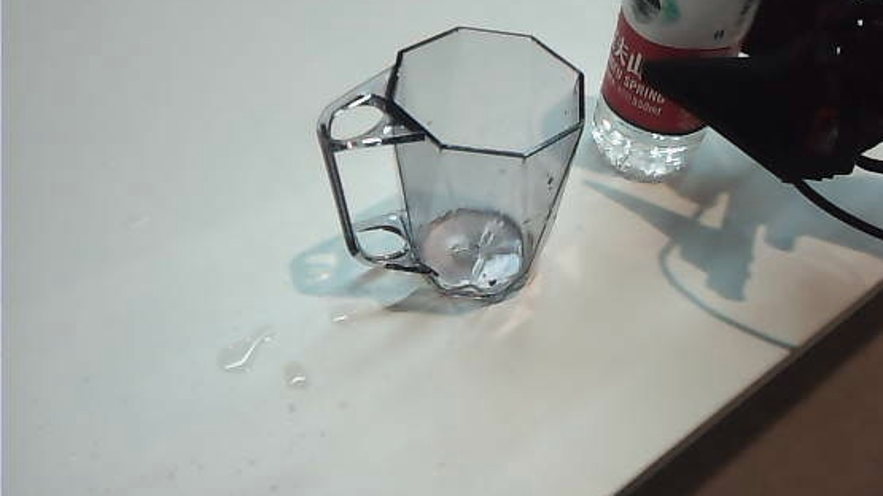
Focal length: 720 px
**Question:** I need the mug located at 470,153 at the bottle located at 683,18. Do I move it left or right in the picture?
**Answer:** right

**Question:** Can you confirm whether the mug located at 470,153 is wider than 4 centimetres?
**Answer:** yes

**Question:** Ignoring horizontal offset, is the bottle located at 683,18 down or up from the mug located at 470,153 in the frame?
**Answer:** up

